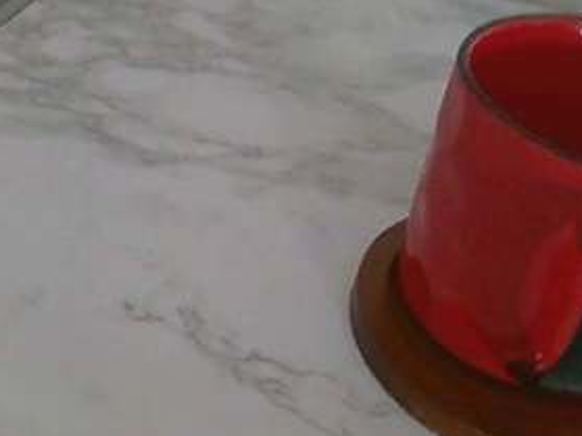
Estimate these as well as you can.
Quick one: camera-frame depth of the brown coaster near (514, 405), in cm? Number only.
25.8
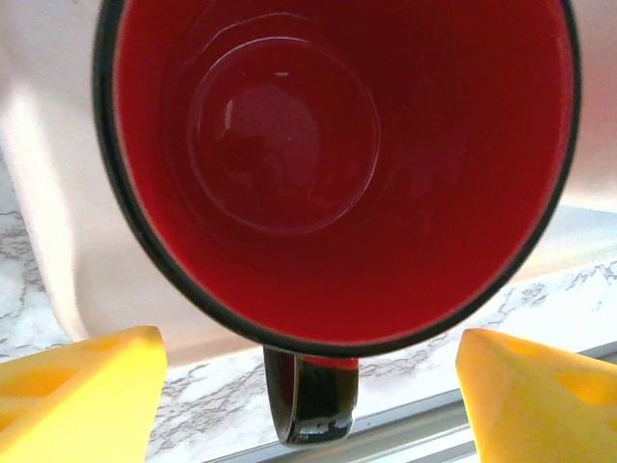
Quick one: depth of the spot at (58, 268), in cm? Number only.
12.9
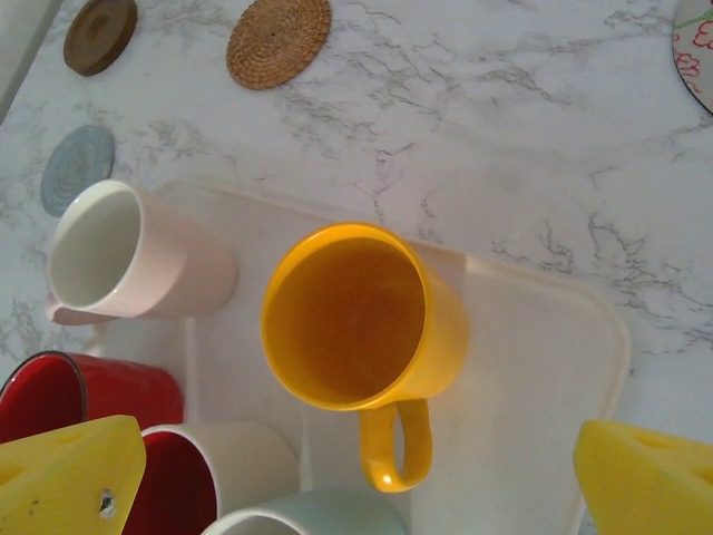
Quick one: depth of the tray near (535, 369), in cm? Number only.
24.0
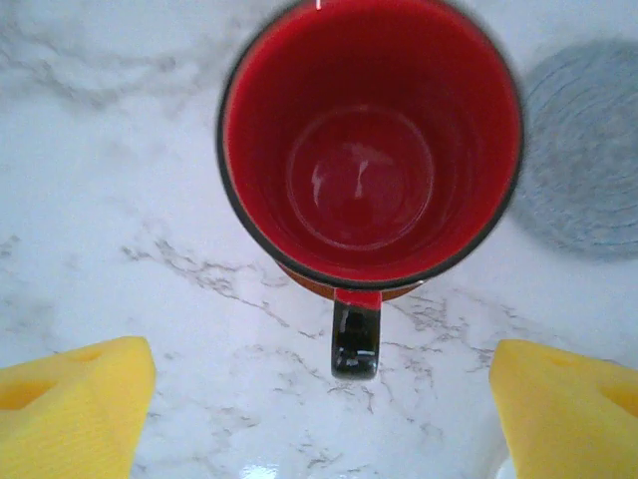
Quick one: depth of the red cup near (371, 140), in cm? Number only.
19.0
